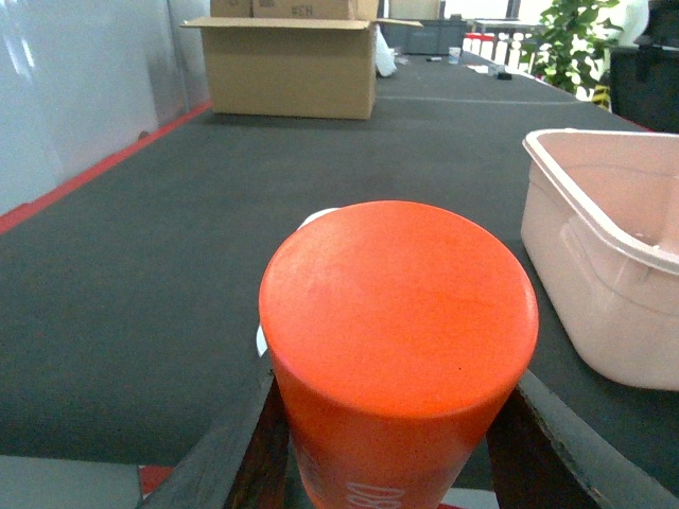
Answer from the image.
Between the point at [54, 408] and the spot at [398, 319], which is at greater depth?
The point at [54, 408]
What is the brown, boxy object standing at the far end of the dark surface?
A cardboard box
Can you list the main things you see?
Orange rounded object, pale pink bin, cardboard boxes, green plant
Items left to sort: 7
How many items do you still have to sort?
I have 7 items left to sort.
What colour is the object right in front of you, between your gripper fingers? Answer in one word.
Orange
